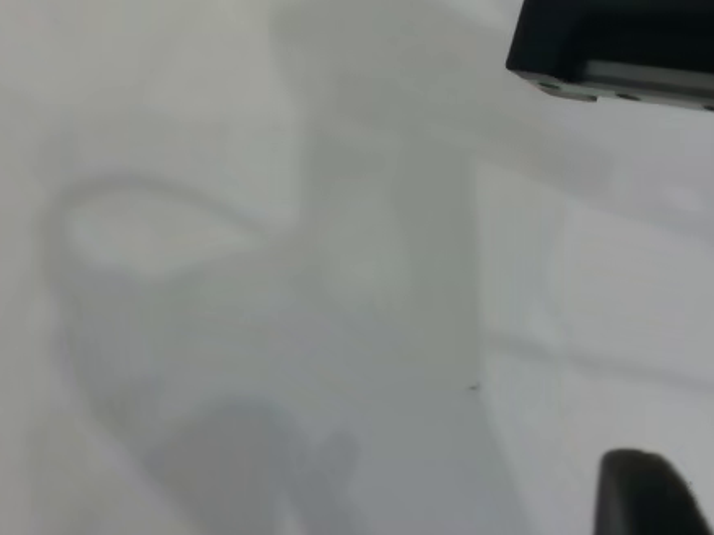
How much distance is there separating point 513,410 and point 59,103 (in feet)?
0.517

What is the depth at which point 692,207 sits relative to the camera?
14.17 inches

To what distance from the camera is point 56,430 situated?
242 mm

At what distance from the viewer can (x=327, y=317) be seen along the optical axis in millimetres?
286

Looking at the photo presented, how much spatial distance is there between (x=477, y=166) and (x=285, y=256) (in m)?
0.082

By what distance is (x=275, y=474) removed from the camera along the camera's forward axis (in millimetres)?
256

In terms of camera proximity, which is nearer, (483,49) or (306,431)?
(306,431)

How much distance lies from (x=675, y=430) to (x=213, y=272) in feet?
0.505

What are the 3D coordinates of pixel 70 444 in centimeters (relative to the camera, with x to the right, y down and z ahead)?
(-6.9, 4.3, 24.2)

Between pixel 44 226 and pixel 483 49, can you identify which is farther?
pixel 483 49

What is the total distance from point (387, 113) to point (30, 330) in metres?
0.139

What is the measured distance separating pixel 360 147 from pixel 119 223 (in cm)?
8.5

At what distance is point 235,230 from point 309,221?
0.024 meters

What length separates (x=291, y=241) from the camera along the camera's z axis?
0.963ft

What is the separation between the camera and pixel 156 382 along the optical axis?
0.842 ft

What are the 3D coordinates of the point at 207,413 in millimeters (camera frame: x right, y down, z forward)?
(-39, 38, 258)

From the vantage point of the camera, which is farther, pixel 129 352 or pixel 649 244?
pixel 649 244

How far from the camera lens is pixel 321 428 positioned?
26.7 cm

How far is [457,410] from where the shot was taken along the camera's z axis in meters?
0.287

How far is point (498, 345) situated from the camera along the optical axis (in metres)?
0.304

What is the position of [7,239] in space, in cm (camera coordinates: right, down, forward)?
(-8.9, -0.7, 25.9)
